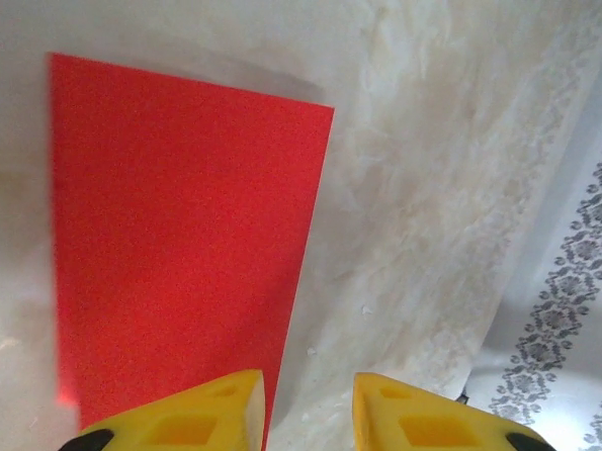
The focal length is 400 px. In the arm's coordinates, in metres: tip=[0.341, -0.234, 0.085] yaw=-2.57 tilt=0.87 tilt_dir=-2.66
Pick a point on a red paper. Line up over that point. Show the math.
Red paper: at (187, 179)
Going straight down, the gripper lands at: (161, 287)
Gap right in the image ≈ 0.014 m
Gap up in the image ≈ 0.033 m
Image right, in the arm's axes = (cos(yaw), sin(yaw)) = (cos(-2.57), sin(-2.57)) = (-0.841, -0.541)
Image up, in the arm's axes = (-sin(yaw), cos(yaw)) = (0.541, -0.841)
Move = gap right · image right + gap up · image up = 0.014 · (-0.841, -0.541) + 0.033 · (0.541, -0.841) = (0.006, -0.035) m
Goal = tip + move = (0.341, -0.234) + (0.006, -0.035) = (0.347, -0.269) m
Distance to move = √(0.006² + (-0.035)²) = 0.036 m
Lined up before moving (within 0.02 m)? 0.036 ≥ 0.02, so no
